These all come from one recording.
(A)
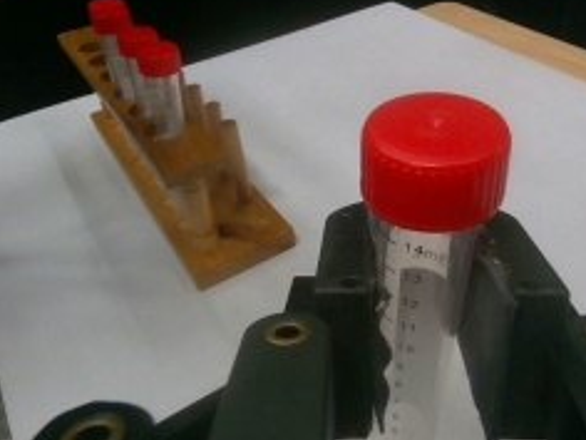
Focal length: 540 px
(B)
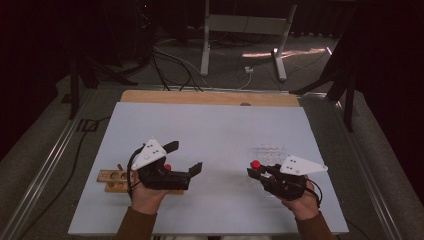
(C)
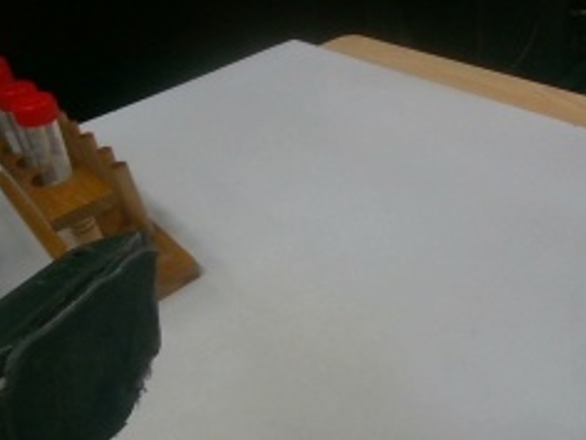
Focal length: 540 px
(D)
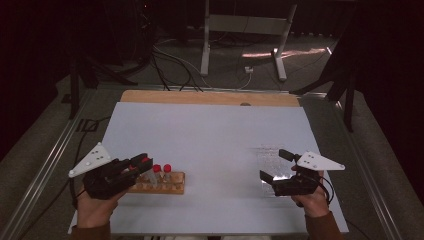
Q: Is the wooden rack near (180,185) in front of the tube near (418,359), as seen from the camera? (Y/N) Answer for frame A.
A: N.
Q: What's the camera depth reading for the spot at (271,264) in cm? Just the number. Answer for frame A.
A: 34.1
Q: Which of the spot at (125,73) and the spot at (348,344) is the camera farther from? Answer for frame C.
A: spot at (125,73)
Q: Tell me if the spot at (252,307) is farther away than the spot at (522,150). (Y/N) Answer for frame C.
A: N.
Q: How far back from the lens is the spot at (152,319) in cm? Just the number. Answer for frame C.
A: 8.6
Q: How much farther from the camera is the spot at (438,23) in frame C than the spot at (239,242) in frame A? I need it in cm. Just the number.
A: 125.6
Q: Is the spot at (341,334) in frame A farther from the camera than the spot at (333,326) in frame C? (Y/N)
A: N.
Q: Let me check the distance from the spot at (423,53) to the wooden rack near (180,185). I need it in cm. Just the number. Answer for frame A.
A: 36.1
